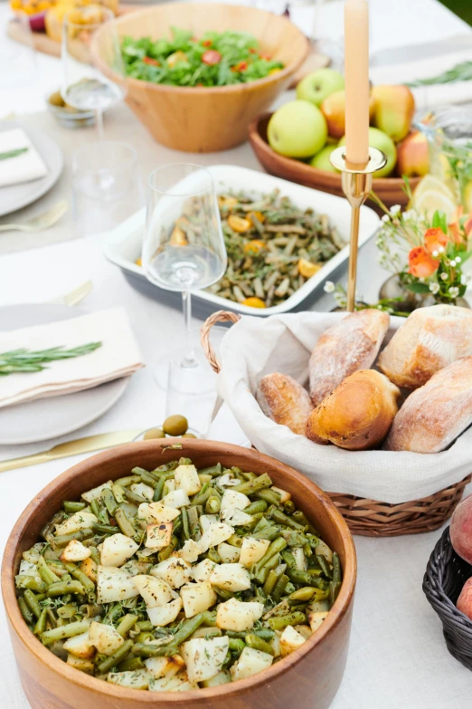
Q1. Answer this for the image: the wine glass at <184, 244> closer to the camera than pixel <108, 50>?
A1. Yes

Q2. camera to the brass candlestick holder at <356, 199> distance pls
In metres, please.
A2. Somewhere near 1.040 m.

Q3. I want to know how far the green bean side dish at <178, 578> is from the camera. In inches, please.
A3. About 36.4 in.

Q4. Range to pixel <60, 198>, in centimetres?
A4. Around 147.3 cm.

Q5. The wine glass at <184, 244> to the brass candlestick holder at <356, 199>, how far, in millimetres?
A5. About 192 mm apart.

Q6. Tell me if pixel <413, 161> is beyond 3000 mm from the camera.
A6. No

